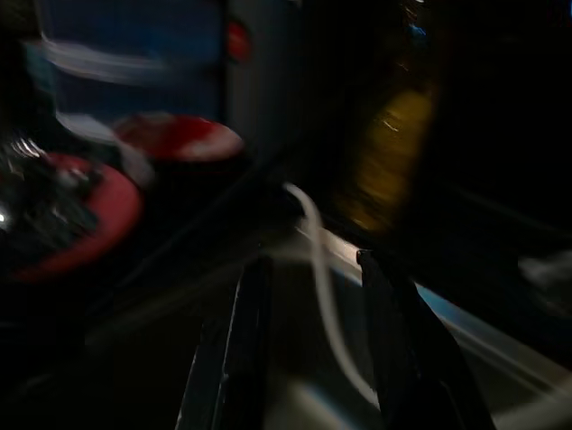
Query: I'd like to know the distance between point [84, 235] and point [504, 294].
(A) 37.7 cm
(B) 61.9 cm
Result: (A) 37.7 cm
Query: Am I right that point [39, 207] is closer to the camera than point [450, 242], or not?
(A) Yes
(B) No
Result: (A) Yes
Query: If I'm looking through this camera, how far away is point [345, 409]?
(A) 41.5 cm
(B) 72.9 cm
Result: (A) 41.5 cm
